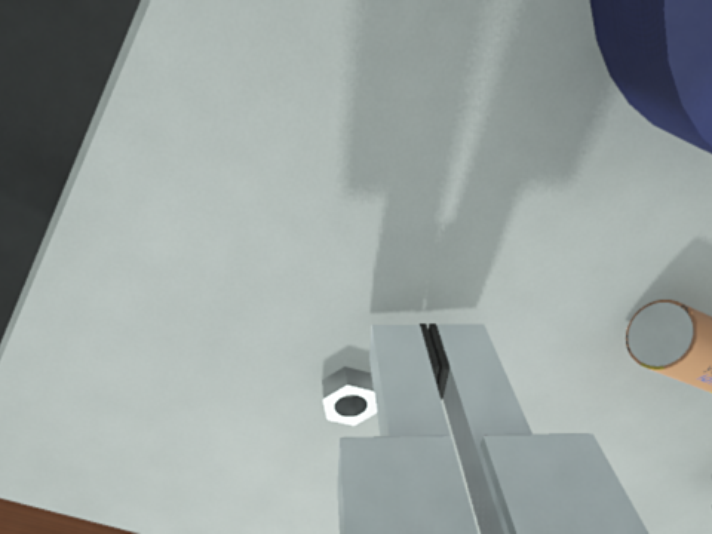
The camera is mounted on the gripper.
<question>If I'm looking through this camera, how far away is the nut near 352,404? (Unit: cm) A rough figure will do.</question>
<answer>16 centimeters</answer>
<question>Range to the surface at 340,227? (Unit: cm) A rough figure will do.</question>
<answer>13 centimeters</answer>
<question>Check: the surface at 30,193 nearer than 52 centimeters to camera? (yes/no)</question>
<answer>no</answer>
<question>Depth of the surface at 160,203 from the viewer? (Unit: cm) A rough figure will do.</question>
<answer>12 centimeters</answer>
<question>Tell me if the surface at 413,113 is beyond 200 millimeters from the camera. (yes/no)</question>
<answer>no</answer>
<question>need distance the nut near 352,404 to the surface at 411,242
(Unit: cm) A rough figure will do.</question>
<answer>6 centimeters</answer>
